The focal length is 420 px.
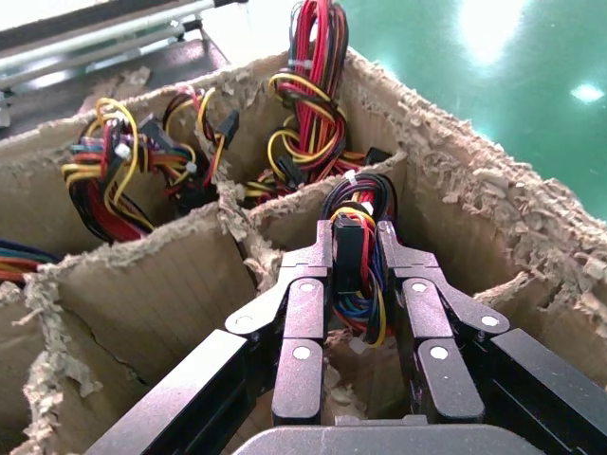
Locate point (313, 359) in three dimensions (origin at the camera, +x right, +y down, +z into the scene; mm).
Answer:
(2, 28, 86)

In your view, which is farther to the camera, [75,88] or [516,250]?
[75,88]

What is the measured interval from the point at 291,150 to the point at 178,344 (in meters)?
0.135

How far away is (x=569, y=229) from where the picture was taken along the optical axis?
14.1 centimetres

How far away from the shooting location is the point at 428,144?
0.628 ft

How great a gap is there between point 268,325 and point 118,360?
0.163 meters

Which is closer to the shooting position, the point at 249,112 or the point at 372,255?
the point at 372,255

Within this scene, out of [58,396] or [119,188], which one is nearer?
[58,396]

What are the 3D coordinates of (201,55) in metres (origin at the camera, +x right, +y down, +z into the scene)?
(-0.349, -0.593, 1.448)

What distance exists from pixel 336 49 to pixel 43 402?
0.692ft

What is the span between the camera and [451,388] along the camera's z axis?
0.249 ft

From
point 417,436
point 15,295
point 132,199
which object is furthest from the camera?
point 132,199

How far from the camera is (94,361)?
193 mm

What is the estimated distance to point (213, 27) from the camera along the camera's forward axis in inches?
58.66

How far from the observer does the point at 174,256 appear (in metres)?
0.203

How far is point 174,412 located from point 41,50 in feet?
2.978

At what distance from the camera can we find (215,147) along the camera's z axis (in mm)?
232

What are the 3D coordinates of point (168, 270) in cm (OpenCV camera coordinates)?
(-6.6, 2.1, 20.7)

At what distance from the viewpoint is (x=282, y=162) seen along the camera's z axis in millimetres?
245

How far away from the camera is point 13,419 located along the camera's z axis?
0.225m

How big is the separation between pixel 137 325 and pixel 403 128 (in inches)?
6.76

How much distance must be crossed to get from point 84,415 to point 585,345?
189mm

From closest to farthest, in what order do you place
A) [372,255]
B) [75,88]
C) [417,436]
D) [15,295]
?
[417,436], [372,255], [15,295], [75,88]
